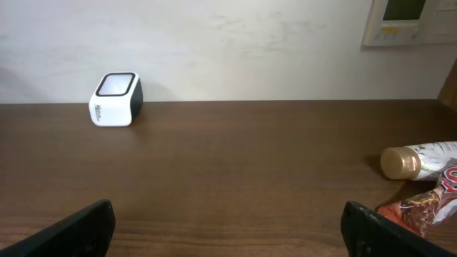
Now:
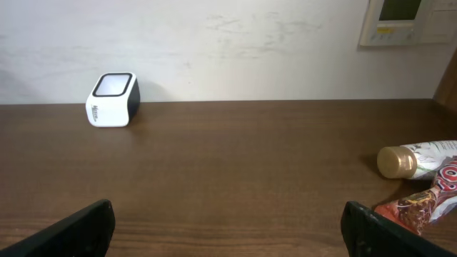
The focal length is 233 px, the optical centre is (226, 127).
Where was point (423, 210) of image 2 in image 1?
[426, 211]
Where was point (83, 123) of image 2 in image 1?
[86, 122]
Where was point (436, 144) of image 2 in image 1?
[440, 145]
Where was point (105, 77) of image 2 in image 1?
[108, 77]
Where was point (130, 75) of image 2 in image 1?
[133, 75]
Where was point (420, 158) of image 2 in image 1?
[424, 159]
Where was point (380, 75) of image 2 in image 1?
[383, 75]
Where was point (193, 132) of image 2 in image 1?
[195, 132]
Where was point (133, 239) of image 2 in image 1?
[136, 238]
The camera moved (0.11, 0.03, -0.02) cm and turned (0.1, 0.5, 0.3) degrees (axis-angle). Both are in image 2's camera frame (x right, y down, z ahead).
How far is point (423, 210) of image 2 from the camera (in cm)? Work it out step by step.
Match in image 1: (426, 211)
Lens distortion: small
With the camera's turn undone = (426, 211) rotated by (-0.1, -0.5, -0.3) degrees = (423, 210)
Disparity in x = 423 − 423 = 0 px, too small to triangulate
Estimated depth ≈ 27.0 cm
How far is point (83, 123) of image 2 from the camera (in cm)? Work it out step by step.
Match in image 1: (86, 122)
Lens distortion: small
With the camera's turn undone = (86, 122) rotated by (-0.1, -0.5, -0.3) degrees = (83, 123)
Disparity in x = 83 − 83 = 0 px, too small to triangulate
Estimated depth ≈ 53.4 cm
